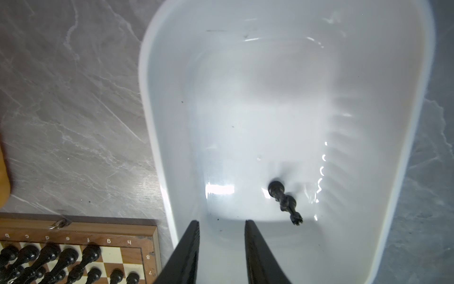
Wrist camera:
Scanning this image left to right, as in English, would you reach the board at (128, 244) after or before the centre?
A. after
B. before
B. before
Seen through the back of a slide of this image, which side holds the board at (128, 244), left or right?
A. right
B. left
A. right
